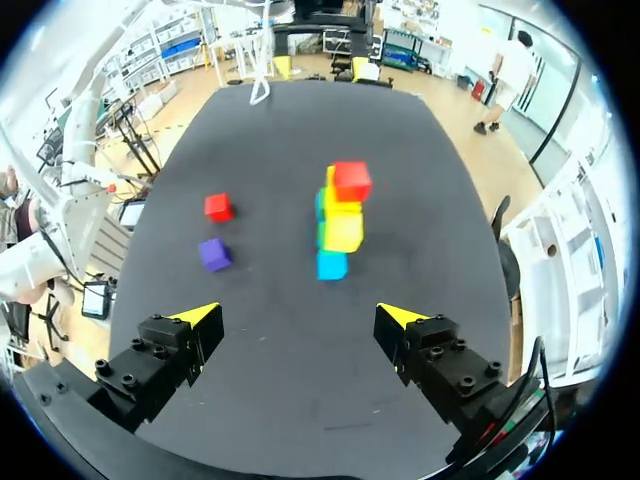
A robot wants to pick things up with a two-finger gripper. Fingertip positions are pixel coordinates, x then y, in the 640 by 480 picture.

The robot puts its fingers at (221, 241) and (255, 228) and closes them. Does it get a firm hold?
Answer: No

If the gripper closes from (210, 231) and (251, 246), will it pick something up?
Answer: No

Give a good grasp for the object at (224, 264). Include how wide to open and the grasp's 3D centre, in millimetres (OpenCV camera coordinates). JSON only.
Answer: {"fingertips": [[202, 263], [236, 251]], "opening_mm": 53, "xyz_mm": [-118, 33, 267]}

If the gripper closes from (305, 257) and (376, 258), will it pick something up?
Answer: No

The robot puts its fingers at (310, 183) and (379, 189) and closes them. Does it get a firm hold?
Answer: Yes

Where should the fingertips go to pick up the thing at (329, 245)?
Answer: [[320, 200], [374, 203]]

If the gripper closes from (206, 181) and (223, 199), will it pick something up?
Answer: No

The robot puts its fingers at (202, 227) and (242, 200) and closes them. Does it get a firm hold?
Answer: Yes

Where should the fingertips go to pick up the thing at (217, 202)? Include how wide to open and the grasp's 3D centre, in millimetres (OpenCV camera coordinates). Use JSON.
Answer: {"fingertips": [[205, 215], [237, 207]], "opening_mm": 54, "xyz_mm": [-129, -32, 302]}

